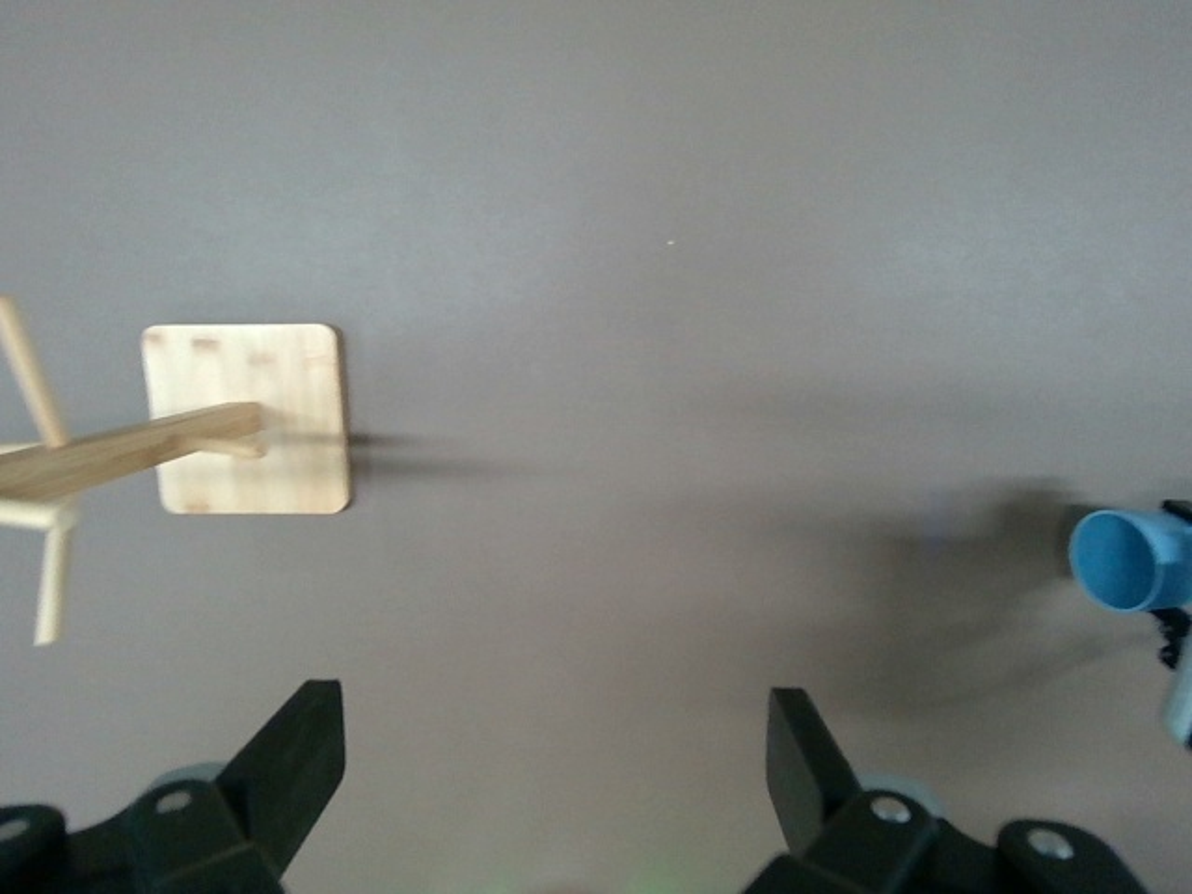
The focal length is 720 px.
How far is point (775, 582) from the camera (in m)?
0.637
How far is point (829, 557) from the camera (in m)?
0.633
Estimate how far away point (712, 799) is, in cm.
67.7
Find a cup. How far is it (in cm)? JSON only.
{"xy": [1127, 559], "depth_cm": 55.5}
